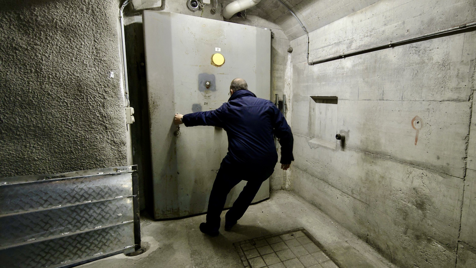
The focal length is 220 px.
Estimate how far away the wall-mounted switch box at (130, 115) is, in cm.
185.3
